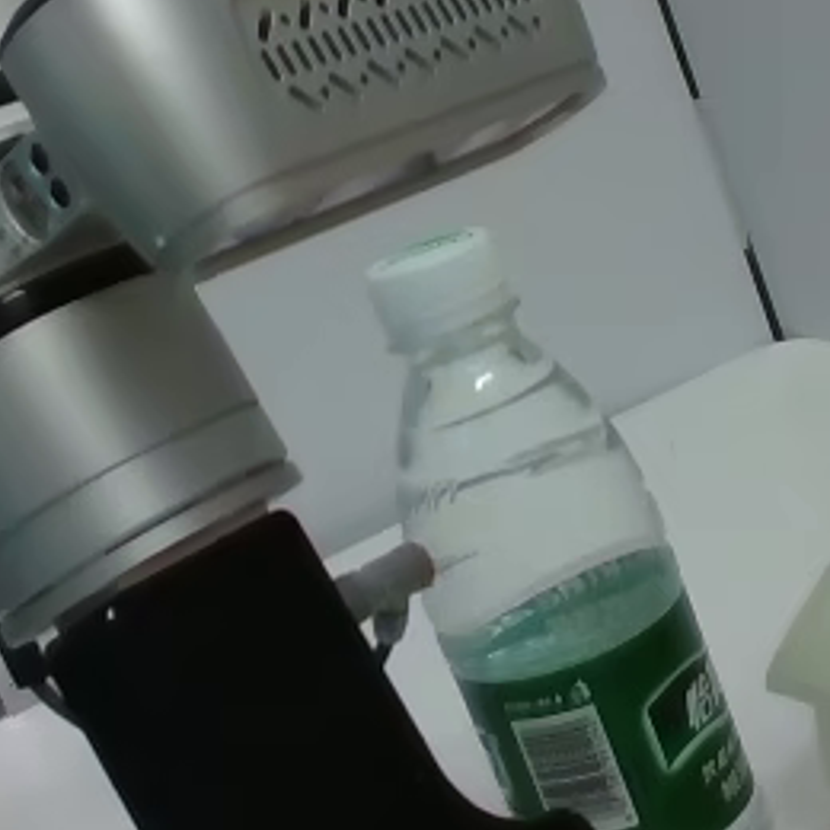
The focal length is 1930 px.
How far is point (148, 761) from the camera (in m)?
0.305
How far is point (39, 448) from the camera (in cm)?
31.2
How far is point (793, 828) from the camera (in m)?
0.502
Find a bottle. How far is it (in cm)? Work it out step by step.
Pixel: (560, 611)
Endpoints: (441, 643), (672, 559)
Size in the image = sqrt((672 - 441)^2 + (643 - 559)^2) = 246 px
Actual size: about 5.8 cm
Depth = focal length * actual size / size in the image = 1930 * 5.8 / 246 = 45.5 cm
